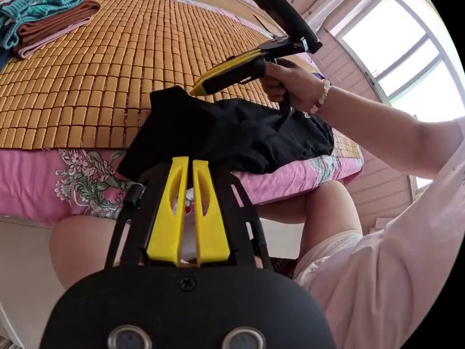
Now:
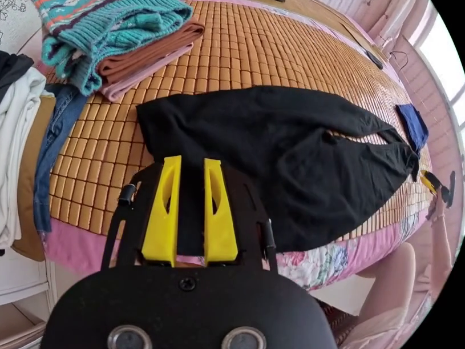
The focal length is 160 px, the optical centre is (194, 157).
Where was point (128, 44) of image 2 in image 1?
[40, 14]
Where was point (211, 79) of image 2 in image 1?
[96, 38]
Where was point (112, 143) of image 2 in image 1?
[16, 83]
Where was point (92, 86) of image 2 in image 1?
[12, 43]
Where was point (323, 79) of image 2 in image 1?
[202, 40]
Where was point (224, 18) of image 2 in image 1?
[128, 3]
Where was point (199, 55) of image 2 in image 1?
[94, 26]
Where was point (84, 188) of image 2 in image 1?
out of view
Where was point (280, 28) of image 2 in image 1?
[176, 10]
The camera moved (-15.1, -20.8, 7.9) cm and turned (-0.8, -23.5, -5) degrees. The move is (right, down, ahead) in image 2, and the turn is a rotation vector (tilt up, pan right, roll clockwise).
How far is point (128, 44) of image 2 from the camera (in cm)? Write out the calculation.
In image 1: (40, 14)
Lens distortion: too large to triangulate
Depth: about 25.3 cm
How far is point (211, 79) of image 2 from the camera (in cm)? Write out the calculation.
In image 1: (96, 38)
Lens distortion: too large to triangulate
Depth: about 37.9 cm
